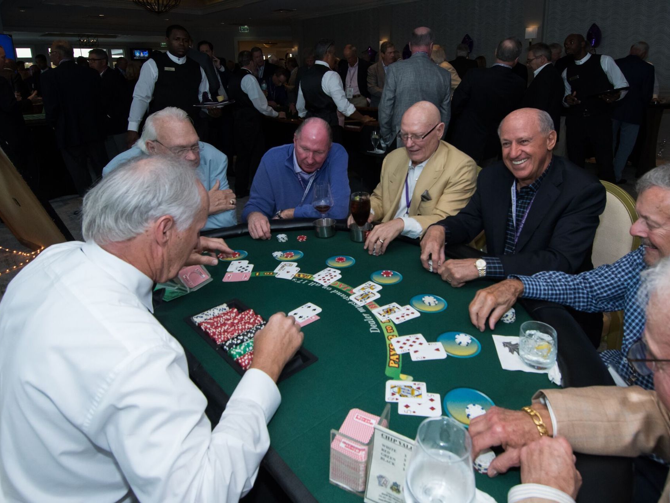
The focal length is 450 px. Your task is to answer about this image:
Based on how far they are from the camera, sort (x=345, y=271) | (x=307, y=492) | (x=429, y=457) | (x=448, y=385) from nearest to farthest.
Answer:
(x=429, y=457)
(x=307, y=492)
(x=448, y=385)
(x=345, y=271)

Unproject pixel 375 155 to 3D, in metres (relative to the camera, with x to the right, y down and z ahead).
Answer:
(0.46, -1.10, 5.12)

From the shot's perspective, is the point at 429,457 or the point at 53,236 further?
the point at 53,236

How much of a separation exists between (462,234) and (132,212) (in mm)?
1649

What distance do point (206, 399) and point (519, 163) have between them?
68.8 inches

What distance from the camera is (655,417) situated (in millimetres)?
1072

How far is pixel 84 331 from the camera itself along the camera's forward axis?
2.96ft

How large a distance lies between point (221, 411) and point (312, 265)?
0.84 meters

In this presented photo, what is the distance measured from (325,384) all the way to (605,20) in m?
8.84

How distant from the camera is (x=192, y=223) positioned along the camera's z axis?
1.17 m

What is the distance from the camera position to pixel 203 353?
137 centimetres

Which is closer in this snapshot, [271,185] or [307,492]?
[307,492]

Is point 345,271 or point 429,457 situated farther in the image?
point 345,271

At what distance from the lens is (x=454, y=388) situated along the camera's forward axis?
116 cm

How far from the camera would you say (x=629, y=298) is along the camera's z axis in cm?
160

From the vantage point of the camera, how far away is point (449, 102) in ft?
15.7

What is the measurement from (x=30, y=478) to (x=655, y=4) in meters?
9.23

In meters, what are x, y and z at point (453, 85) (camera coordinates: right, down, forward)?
(1.54, -2.14, 5.81)

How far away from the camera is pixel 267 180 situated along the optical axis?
2.96 metres

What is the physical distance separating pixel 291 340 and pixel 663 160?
805cm

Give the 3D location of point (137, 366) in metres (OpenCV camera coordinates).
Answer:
(-0.37, 0.22, 0.86)

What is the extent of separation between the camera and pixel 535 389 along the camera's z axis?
1.15 m

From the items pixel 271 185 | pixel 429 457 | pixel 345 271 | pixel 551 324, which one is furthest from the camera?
pixel 271 185
